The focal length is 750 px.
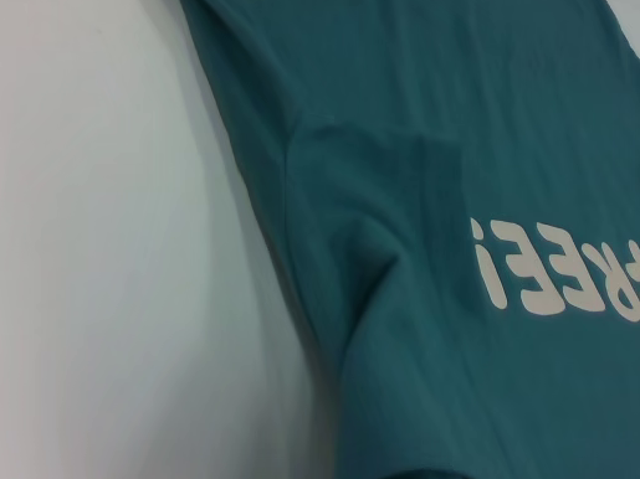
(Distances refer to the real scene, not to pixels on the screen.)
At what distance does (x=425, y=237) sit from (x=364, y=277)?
54mm

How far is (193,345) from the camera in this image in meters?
0.247

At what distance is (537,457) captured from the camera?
0.278 m

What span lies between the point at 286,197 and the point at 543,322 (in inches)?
5.04

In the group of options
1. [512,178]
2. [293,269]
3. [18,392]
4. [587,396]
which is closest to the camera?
[18,392]

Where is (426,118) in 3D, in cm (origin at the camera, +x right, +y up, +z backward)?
(5.6, 6.4, -39.9)

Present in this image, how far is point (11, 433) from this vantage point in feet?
0.654

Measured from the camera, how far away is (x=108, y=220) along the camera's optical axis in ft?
0.835

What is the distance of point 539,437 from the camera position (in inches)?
11.24

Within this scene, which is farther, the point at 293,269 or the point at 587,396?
the point at 587,396

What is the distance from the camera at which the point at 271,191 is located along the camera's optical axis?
290 mm

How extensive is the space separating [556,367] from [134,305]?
17.7 centimetres

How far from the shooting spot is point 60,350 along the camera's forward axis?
0.220 meters

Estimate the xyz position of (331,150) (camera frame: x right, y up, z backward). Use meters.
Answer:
(0.005, 0.037, -0.313)

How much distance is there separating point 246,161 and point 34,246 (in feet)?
0.315

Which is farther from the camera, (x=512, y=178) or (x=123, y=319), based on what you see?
(x=512, y=178)

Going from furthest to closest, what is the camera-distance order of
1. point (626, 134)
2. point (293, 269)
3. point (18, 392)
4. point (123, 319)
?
point (626, 134) → point (293, 269) → point (123, 319) → point (18, 392)

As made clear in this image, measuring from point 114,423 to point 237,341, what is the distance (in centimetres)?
5.4

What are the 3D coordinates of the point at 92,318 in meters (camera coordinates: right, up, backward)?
(-0.069, -0.024, -0.231)

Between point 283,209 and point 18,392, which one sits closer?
point 18,392

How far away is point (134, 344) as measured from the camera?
0.235 metres

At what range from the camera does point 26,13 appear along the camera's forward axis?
288 millimetres

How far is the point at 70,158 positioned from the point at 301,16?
168 millimetres
